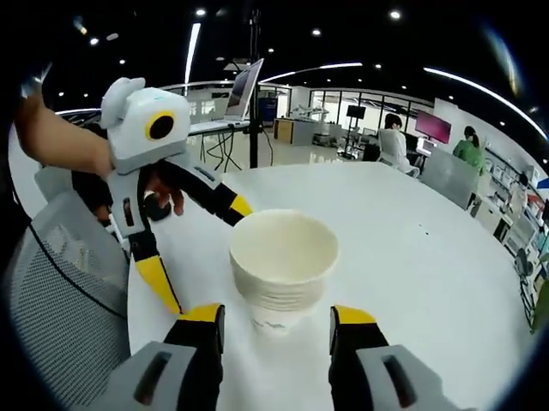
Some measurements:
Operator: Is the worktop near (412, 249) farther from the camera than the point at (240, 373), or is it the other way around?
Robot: worktop near (412, 249)
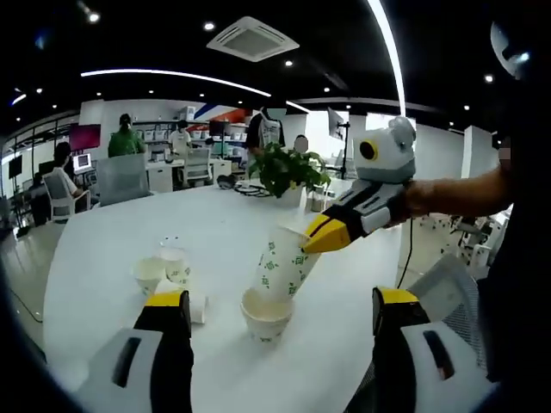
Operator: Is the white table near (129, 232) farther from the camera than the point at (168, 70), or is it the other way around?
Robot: point at (168, 70)
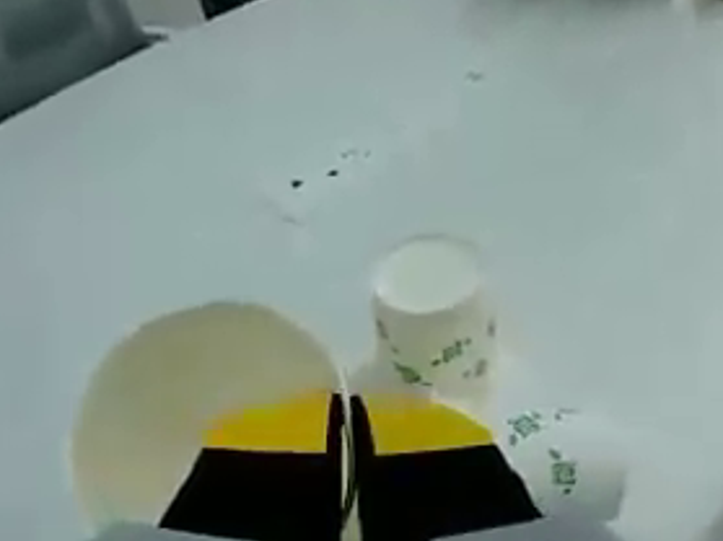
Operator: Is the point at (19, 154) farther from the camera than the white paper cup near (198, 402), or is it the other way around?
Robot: point at (19, 154)
